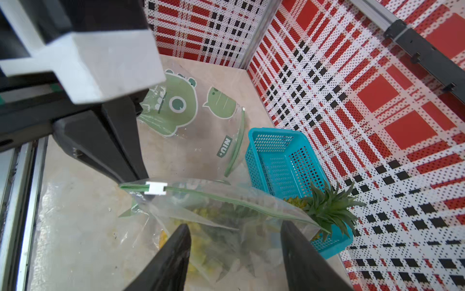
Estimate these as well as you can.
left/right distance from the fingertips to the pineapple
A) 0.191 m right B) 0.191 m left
A
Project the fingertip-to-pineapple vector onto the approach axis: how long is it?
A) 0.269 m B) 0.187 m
B
